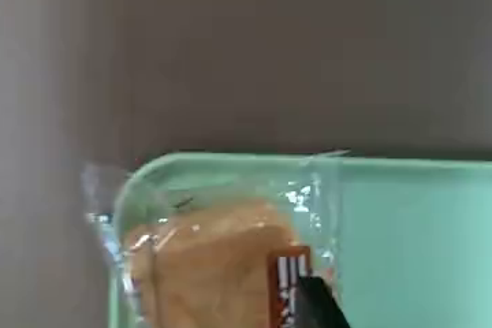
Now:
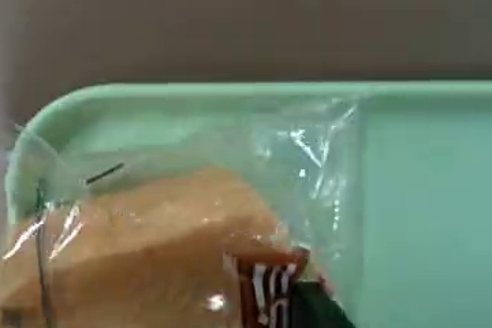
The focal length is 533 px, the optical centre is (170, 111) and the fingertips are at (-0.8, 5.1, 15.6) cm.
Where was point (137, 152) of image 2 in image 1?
[201, 190]
